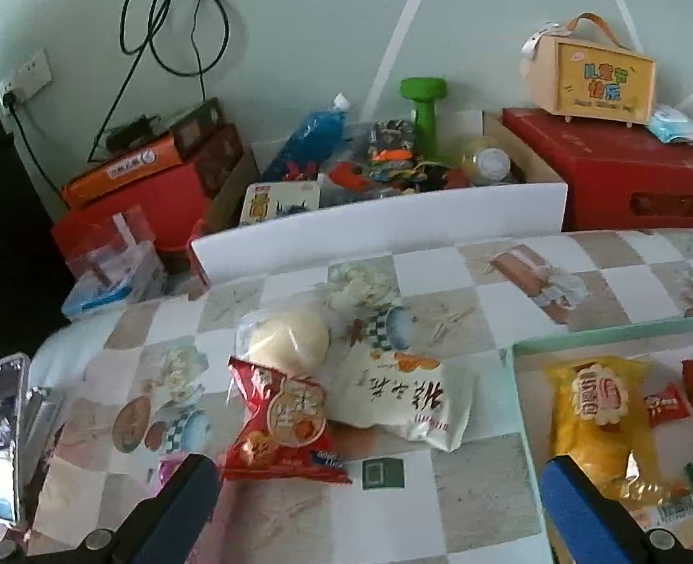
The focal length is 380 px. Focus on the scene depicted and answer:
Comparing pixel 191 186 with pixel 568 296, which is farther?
pixel 191 186

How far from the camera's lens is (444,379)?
0.225 m

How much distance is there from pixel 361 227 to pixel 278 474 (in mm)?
261

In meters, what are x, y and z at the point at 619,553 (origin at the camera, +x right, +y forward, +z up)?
(0.056, 0.048, -0.053)

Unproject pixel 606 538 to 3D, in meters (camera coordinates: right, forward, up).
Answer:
(0.056, 0.054, -0.053)

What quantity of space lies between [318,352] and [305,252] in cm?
17.9

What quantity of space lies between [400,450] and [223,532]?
120 mm

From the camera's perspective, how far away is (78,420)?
0.259m

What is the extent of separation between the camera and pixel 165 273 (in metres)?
0.536

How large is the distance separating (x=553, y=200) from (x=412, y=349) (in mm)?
239

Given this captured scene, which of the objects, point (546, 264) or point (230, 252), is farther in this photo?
point (230, 252)

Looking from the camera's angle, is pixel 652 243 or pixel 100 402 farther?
pixel 652 243

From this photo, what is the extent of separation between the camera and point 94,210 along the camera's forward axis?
493 mm

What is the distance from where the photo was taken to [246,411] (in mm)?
256

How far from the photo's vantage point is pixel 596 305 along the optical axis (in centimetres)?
26.7

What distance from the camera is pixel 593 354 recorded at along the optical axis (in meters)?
0.220

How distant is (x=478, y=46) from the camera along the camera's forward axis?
0.527 m

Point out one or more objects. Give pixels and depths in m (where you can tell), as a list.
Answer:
- red snack bag (282, 429): 0.191 m
- green dumbbell (425, 107): 0.557 m
- white snack bag (409, 404): 0.217 m
- stand (5, 437)
- white board (379, 225): 0.386 m
